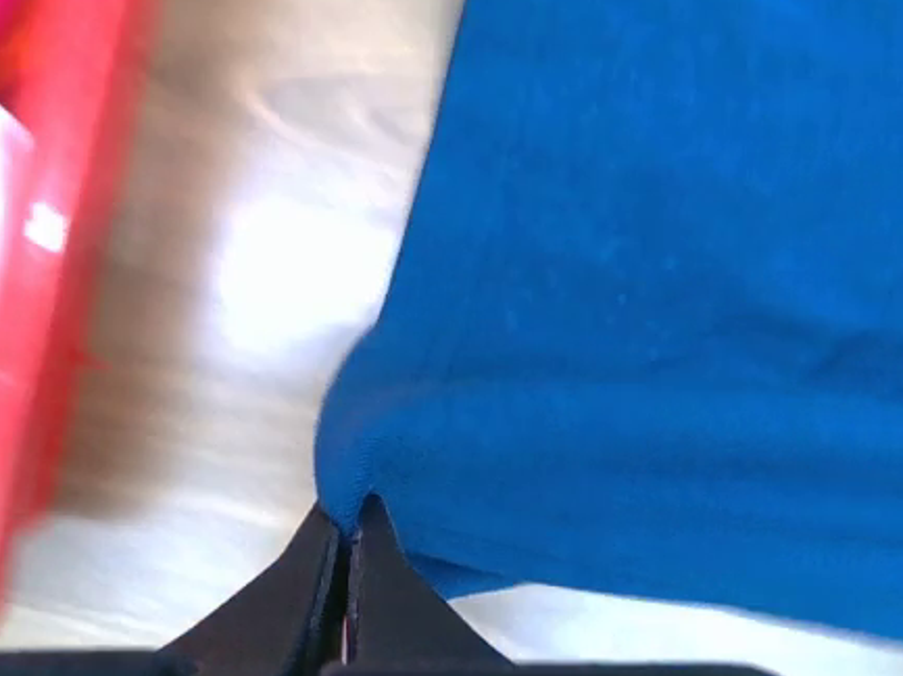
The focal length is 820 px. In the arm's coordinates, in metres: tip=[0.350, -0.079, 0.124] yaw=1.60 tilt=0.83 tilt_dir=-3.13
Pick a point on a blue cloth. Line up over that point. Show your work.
Blue cloth: at (705, 345)
Spot straight below the gripper: (359, 455)
Error right in the picture ≈ 0.109 m
Error up in the picture ≈ 0.035 m
Picture right, in the arm's axes = (cos(yaw), sin(yaw)) = (cos(1.60), sin(1.60)) = (-0.029, 1.000)
Picture up, in the arm's axes = (-sin(yaw), cos(yaw)) = (-1.000, -0.029)
Move = error right × picture right + error up × picture up = 0.109 × (-0.029, 1.000) + 0.035 × (-1.000, -0.029) = (-0.038, 0.108) m
Target = tip + move = (0.350, -0.079) + (-0.038, 0.108) = (0.312, 0.029) m
Distance to move = √((-0.038)² + 0.108²) = 0.114 m
Lined up before the move (within 0.02 m)? 0.114 ≥ 0.02, so no
